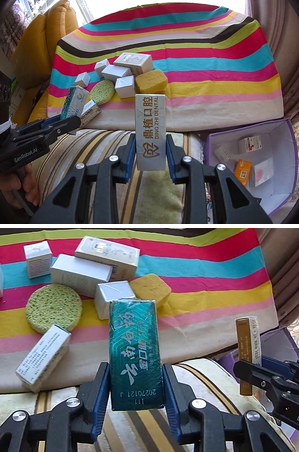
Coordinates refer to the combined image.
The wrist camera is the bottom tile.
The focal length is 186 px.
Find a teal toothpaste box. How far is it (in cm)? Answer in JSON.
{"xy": [135, 352], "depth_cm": 10.5}
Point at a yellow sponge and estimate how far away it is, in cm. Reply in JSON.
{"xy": [151, 289], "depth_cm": 26.8}
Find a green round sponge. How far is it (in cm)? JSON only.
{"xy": [54, 308], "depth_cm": 22.6}
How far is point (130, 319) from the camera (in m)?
0.11
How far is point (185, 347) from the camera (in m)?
0.27
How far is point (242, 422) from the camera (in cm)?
6.4
